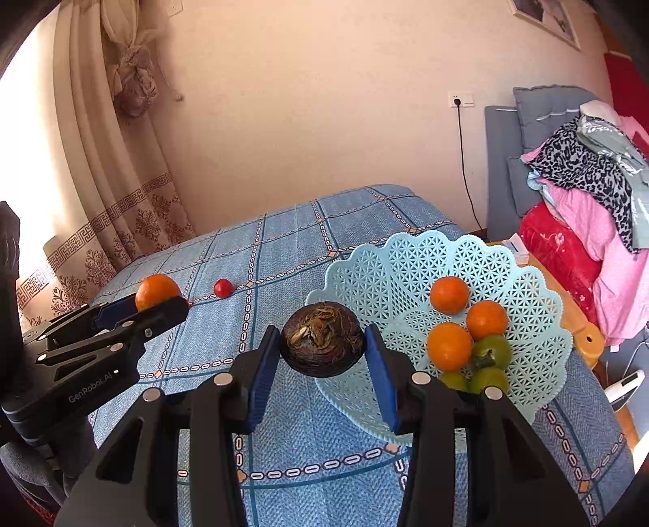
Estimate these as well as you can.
[request] Give me the direct distance from point (350, 146) to point (136, 255). (in millimeters) Roughly is fine. Number only.
[reply] 1028
[request] How far into the scene is point (136, 255), counting from the camera, in millimeters? Roughly is fine. Number only.
[reply] 705
[request] Guess how far point (350, 146) is from the lens. (in millimeters) Roughly is fine. Number only.
[reply] 1089
[request] Which is closest to the camera between point (396, 238) and point (177, 99)?
[reply] point (396, 238)
[request] Tell me how far into the scene point (139, 169) sits, measured from the camera. (in millimeters) Roughly is fine. Number only.
[reply] 843
[request] I'd like to know the distance between point (172, 79) and point (177, 99). (in millimeters) Roughly is fine. Number only.
[reply] 118
